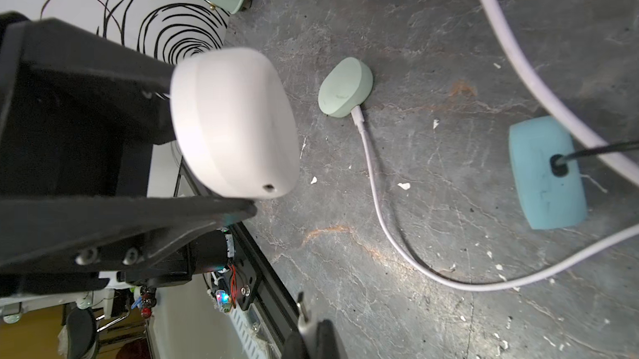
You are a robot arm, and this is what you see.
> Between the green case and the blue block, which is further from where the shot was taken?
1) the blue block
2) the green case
2
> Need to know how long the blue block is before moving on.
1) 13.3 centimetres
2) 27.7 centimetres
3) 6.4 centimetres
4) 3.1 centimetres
3
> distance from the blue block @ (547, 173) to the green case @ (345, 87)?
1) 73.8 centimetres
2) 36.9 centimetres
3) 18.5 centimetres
3
